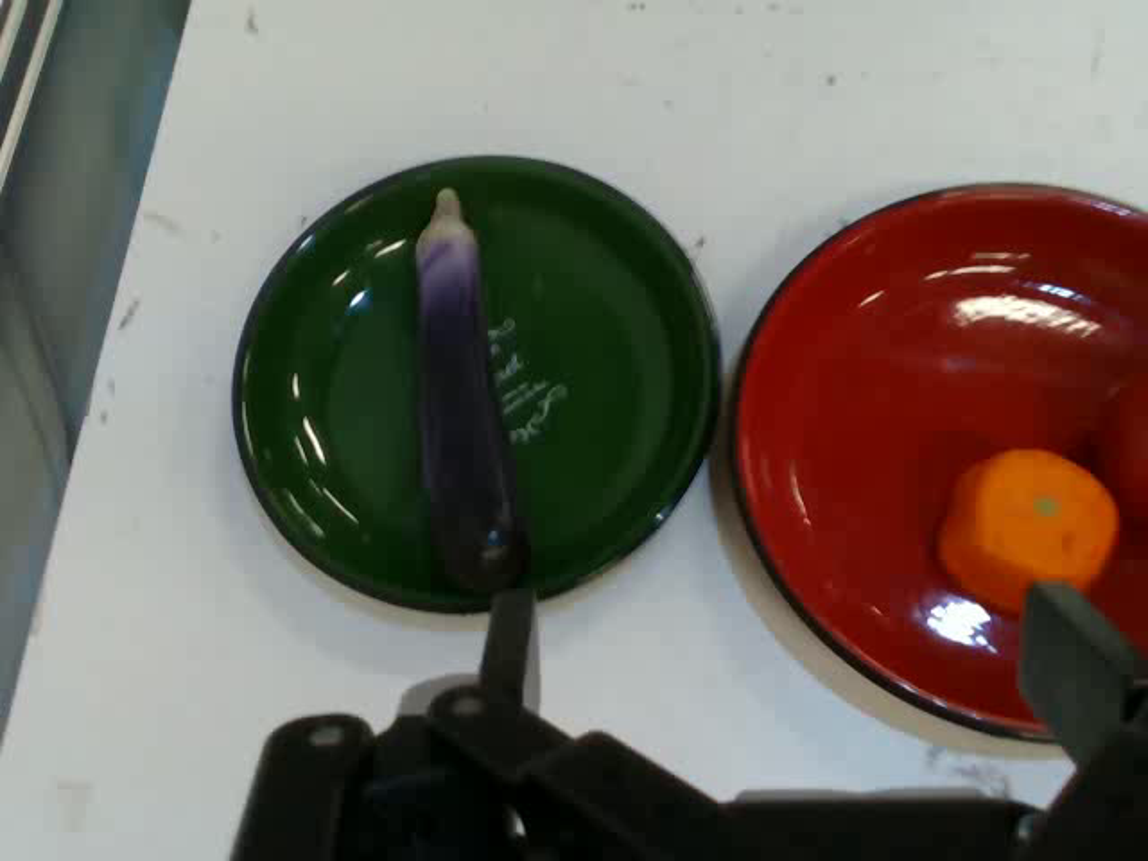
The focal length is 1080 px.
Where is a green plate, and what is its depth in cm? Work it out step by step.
Location: (603, 339)
Endpoints: (235, 432), (715, 332)
Span in the image = sqrt((715 - 235)^2 + (432 - 332)^2) = 490 px
Physical span: about 22.4 cm
Depth = focal length * physical span / span in the image = 1080 * 22.4 / 490 = 49.4 cm
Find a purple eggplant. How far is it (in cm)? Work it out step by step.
Location: (469, 465)
Endpoints: (421, 399), (493, 386)
Span in the image = sqrt((493 - 421)^2 + (399 - 386)^2) = 73 px
Physical span: about 3.2 cm
Depth = focal length * physical span / span in the image = 1080 * 3.2 / 73 = 47.3 cm
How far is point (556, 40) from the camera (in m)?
0.585
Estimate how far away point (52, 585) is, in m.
0.509
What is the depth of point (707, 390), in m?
0.477
